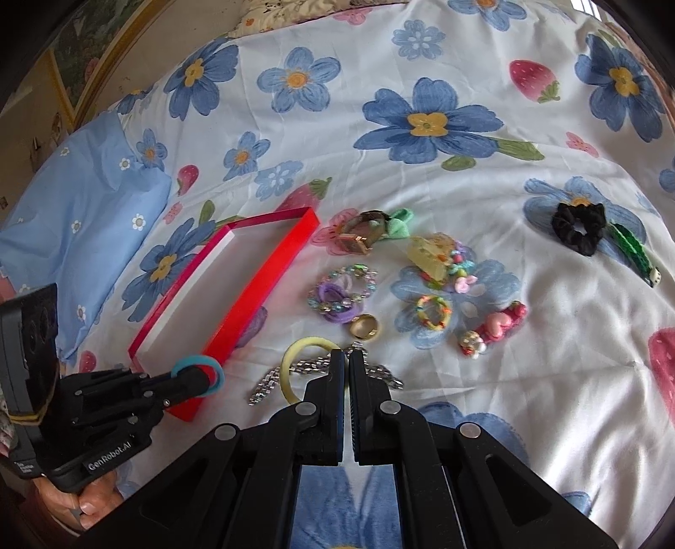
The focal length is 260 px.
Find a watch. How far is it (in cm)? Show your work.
Position in the image: (352, 241)
Endpoints: (342, 247), (388, 216)
Size in pixels = √((388 - 342)² + (247 - 216)²) = 55 px
Actual size ≈ 6.1 cm
Depth = focal length · actual size / size in pixels = 260 · 6.1 / 55 = 28.8 cm
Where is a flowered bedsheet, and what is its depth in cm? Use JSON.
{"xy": [474, 115], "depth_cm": 36.0}
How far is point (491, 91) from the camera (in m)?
0.344
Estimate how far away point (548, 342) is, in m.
0.141
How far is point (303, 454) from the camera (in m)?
0.066
